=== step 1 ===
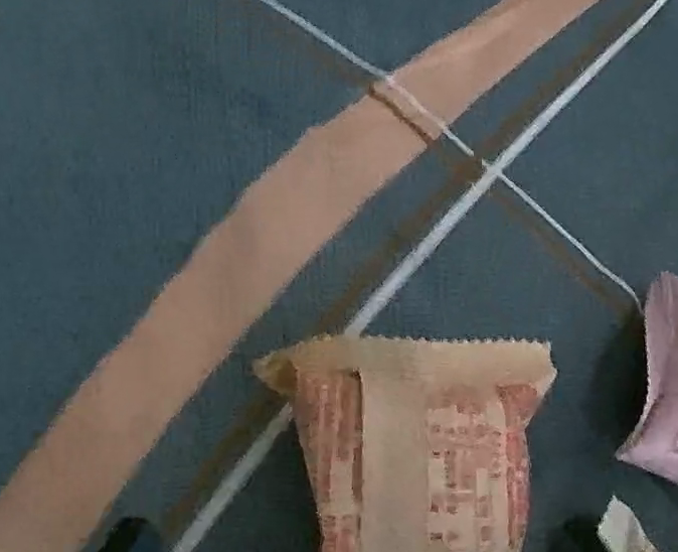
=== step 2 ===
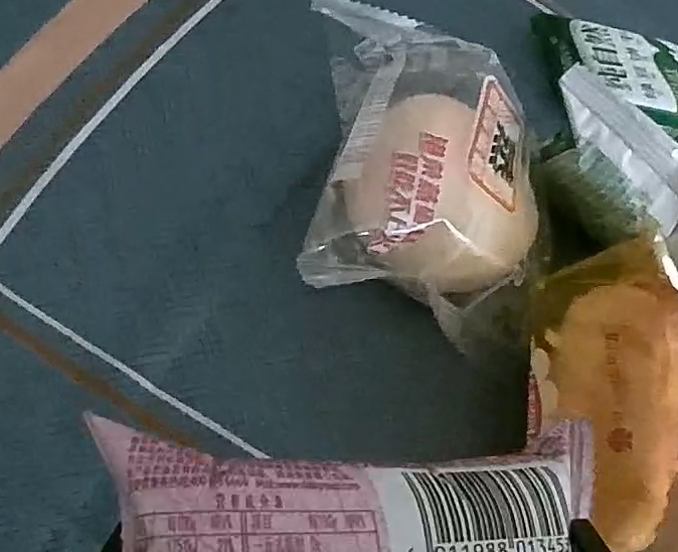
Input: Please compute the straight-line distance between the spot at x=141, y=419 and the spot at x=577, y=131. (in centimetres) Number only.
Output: 13.4
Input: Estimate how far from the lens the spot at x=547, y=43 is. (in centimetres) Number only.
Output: 22.8
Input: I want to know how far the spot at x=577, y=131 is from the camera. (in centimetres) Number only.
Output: 15.0
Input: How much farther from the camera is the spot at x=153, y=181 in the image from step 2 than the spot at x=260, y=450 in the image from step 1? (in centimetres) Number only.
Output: 3.6
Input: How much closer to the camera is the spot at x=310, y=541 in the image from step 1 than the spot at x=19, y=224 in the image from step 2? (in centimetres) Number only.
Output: 2.8
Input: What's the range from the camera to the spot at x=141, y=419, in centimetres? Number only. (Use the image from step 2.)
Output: 14.8
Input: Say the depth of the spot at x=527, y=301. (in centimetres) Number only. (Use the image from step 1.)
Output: 16.5
